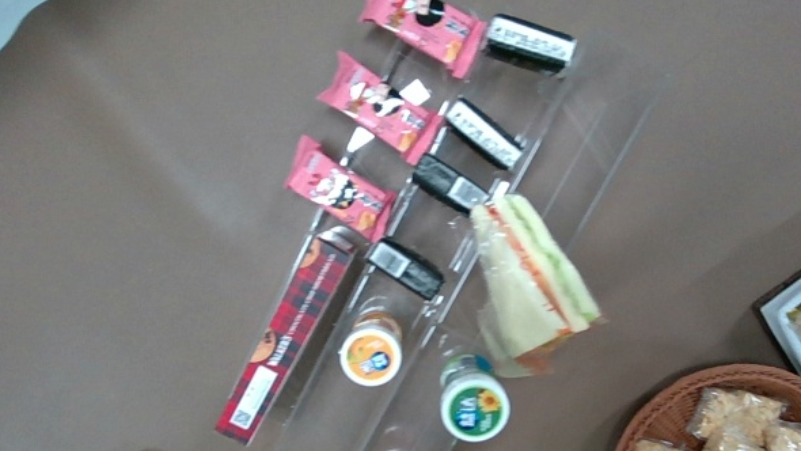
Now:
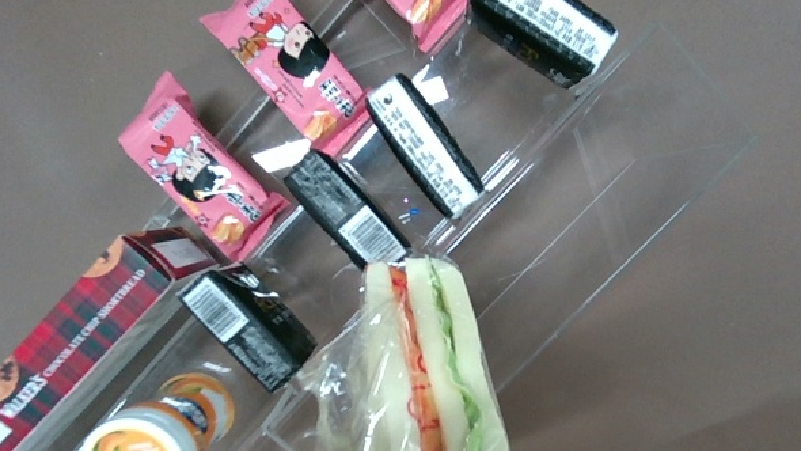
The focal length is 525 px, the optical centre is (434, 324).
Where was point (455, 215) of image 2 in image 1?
[510, 168]
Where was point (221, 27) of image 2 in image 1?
[335, 99]
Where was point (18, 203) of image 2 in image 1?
[216, 247]
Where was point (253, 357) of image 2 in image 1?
[416, 282]
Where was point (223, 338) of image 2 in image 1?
[397, 275]
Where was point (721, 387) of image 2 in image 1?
[708, 241]
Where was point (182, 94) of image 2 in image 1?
[317, 146]
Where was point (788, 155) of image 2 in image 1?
[708, 71]
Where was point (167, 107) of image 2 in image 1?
[313, 156]
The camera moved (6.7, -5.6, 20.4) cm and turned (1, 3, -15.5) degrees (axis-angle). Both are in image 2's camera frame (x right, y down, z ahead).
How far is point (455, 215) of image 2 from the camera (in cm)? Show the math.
Match in image 1: (510, 168)
Lens distortion: small
Without the rotation = (510, 168) rotated by (-1, -3, 15.5) degrees = (519, 201)
Disparity in x = 519 - 455 = 64 px
Pixels from centre = 519 - 434 = 85 px
Depth = (focal length · move right - pixels from centre · move ahead) / disparity = (525 · 6.7 - 85 · 20.4) / 64 = (3517.5 - 1734) / 64 = 1783.5 / 64 = 27.9 cm
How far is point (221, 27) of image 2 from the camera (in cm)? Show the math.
Match in image 1: (335, 99)
Lens distortion: small
Without the rotation = (335, 99) rotated by (-1, -3, 15.5) degrees = (370, 86)
Disparity in x = 370 - 221 = 149 px
Pixels from centre = 370 - 434 = -64 px
Depth = (focal length · move right - pixels from centre · move ahead) / disparity = (525 · 6.7 - (-64) · 20.4) / 149 = (3517.5 - (-1305.6)) / 149 = 4823.1 / 149 = 32.4 cm
